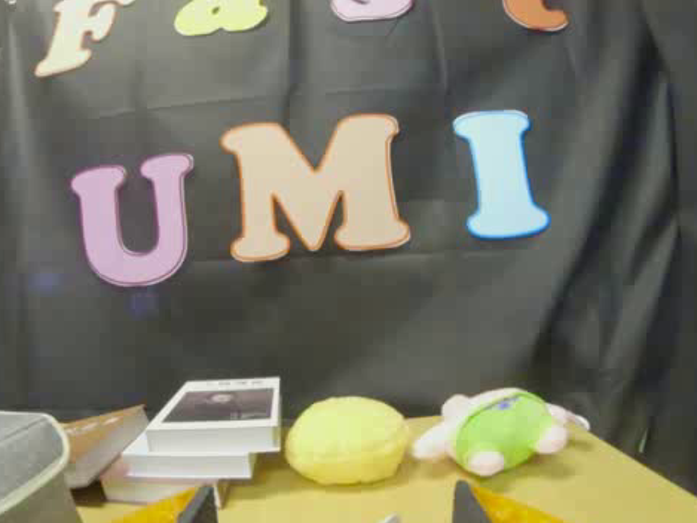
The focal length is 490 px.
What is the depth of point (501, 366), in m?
0.970
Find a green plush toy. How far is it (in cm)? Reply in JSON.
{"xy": [498, 428], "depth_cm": 57.0}
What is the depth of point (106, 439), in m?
0.646
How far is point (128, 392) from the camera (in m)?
1.061
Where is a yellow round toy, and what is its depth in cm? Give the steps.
Location: (347, 439)
Endpoints: (286, 440), (409, 440)
Apparent size = 409 − 286 = 123 px
Real size ≈ 16.2 cm
Distance = focal length × real size / apparent size = 490 × 16.2 / 123 = 64.5 cm
